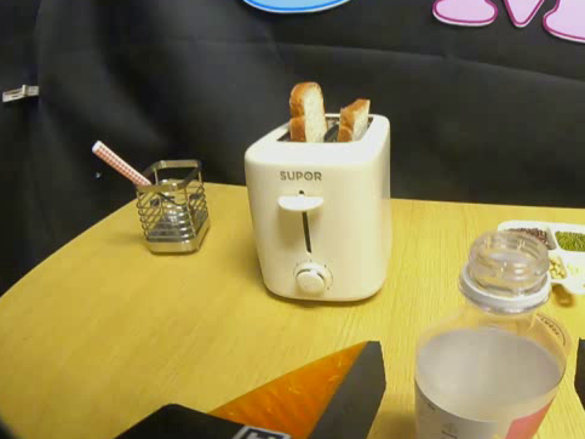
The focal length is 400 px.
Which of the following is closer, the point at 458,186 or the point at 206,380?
the point at 206,380

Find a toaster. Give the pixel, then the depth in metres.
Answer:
[316, 220], 0.338 metres

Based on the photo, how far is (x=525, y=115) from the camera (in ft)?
1.94

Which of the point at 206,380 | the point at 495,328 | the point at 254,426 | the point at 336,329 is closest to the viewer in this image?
the point at 254,426

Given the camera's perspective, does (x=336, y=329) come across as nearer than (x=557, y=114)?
Yes

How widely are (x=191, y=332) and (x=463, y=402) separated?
27.2 centimetres

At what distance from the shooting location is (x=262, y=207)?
1.149 ft

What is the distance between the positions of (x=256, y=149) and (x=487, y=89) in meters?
0.48

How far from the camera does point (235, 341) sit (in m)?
0.33

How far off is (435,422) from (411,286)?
0.832 ft

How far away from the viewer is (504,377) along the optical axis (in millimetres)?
115

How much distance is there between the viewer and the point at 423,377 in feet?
0.45

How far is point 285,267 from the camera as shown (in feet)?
1.21

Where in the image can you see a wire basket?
(175, 207)

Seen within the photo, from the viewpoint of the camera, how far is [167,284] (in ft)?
1.38

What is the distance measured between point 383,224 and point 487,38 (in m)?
0.46

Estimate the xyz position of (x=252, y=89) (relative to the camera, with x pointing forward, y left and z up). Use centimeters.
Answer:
(69.1, 8.9, 25.7)

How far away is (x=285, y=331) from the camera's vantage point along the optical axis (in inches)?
13.38

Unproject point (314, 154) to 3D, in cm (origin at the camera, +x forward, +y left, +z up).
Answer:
(32.5, -1.7, 6.0)
